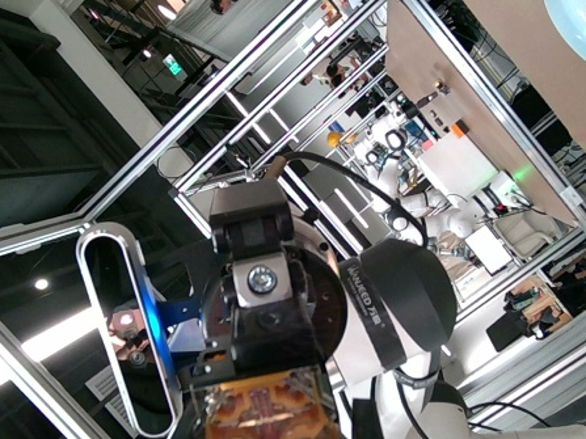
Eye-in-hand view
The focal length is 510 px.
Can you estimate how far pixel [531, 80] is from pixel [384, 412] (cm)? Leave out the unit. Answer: 99.7
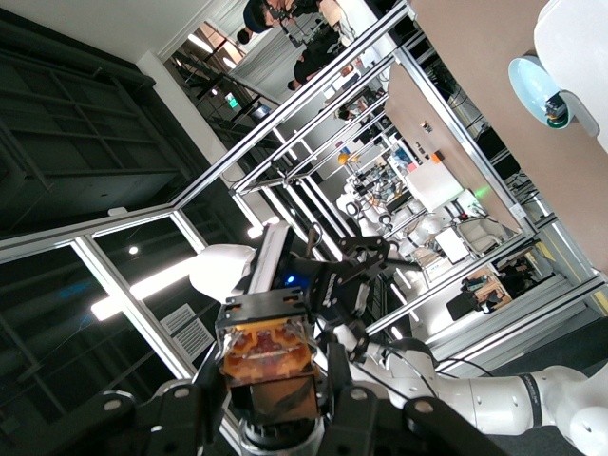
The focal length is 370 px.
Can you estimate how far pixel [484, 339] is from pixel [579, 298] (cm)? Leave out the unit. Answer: 35.9
